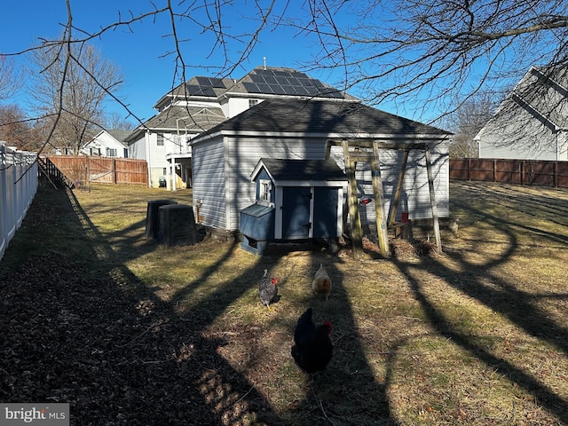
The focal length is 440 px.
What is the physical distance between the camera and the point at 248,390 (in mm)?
4453

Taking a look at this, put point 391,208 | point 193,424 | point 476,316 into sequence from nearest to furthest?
1. point 193,424
2. point 476,316
3. point 391,208

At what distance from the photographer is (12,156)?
32.9 ft

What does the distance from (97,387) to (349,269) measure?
21.1ft

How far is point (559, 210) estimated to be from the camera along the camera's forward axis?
18188 millimetres

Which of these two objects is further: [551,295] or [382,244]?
[382,244]

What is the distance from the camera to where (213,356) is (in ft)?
17.1

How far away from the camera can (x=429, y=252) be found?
11.3 m

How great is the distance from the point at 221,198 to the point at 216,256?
2.22 metres

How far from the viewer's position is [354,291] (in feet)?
26.1

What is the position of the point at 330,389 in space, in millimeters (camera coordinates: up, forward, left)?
(-1816, 4559, -480)

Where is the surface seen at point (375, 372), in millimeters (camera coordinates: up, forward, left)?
(-1769, 4910, -1020)

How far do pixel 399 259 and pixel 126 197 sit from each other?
18.9 meters

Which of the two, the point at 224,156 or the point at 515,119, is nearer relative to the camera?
the point at 515,119

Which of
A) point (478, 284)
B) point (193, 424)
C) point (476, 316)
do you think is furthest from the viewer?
point (478, 284)

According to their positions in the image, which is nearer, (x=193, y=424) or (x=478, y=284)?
(x=193, y=424)

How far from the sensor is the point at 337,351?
5441 millimetres

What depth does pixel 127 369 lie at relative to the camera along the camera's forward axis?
4594 millimetres

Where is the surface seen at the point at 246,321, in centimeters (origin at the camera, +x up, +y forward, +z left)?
(-158, 643, 55)

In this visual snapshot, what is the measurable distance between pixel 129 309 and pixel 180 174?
2659 cm

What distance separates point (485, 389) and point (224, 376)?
8.86 feet

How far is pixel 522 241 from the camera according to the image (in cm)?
1288

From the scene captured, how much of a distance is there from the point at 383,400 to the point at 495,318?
320 cm
